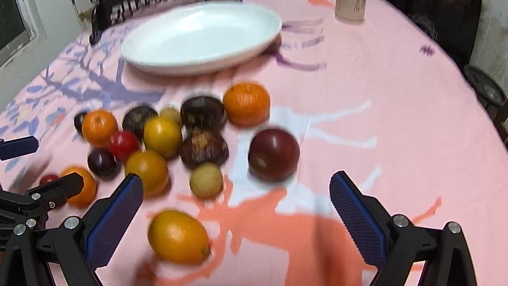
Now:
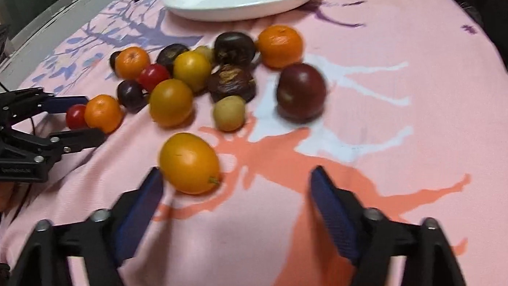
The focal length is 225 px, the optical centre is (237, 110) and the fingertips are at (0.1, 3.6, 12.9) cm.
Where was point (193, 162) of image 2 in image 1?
[183, 240]
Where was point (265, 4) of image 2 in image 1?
[226, 57]
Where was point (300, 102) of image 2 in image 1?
[274, 166]
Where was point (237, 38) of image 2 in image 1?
[204, 104]
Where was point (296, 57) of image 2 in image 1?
[264, 114]
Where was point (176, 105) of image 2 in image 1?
[152, 178]
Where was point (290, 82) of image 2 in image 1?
[263, 148]
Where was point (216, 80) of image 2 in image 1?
[189, 148]
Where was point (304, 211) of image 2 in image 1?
[294, 265]
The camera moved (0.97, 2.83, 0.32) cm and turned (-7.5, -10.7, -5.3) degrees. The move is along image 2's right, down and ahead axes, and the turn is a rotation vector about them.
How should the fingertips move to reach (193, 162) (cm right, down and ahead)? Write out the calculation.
Match in image 1: (183, 240)
Lens distortion: too large to triangulate
Depth by eye ≈ 12.1 cm
Right of the camera ≈ -2.5 cm
Down from the camera ≈ 2.9 cm
From the fingertips = (right, down, depth) − fingertips = (-2.5, 2.9, 12.1) − (0.1, 3.6, 12.9) = (-2.6, -0.7, -0.8) cm
Between the fingers? maybe
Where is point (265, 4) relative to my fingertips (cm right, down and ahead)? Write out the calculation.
Match in image 1: (226, 57)
Lens distortion: too large to triangulate
Depth by eye ≈ 22.9 cm
Right of the camera ≈ 3.1 cm
Down from the camera ≈ -11.7 cm
From the fingertips = (right, down, depth) − fingertips = (3.1, -11.7, 22.9) − (0.1, 3.6, 12.9) = (3.0, -15.3, 10.0) cm
Between the fingers? no
